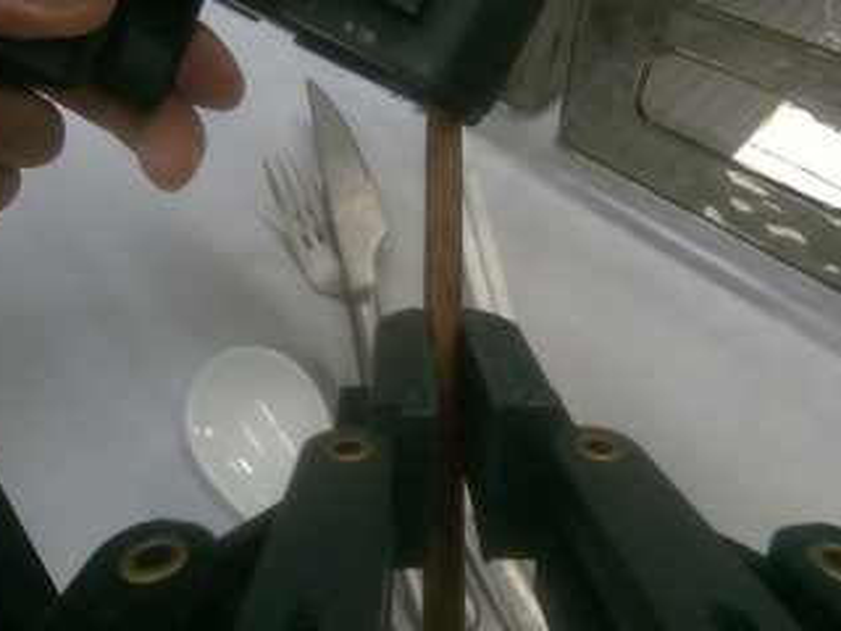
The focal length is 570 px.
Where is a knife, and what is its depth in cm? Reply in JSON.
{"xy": [358, 222], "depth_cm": 22.0}
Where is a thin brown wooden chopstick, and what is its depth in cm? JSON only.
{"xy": [442, 590], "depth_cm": 8.4}
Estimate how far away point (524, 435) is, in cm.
7.0
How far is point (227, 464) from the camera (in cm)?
17.6
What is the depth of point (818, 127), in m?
0.171
